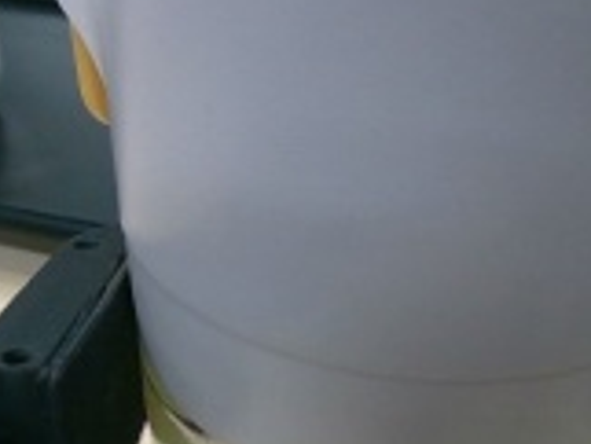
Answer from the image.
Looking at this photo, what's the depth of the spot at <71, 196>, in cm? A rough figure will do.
Approximately 27 cm
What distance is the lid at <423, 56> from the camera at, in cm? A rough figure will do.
Approximately 4 cm
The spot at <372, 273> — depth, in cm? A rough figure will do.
Approximately 5 cm
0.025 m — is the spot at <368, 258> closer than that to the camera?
No
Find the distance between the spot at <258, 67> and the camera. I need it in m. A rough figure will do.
Approximately 0.05 m
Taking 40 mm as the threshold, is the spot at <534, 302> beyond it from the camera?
Yes
